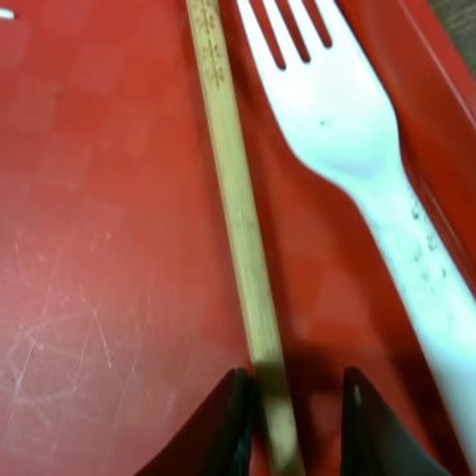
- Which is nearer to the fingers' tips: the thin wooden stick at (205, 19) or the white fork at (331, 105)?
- the white fork
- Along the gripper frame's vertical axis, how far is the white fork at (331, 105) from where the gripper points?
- up by 56 mm
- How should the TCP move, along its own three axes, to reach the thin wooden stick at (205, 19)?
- left by 21 mm / up by 74 mm / forward by 44 mm
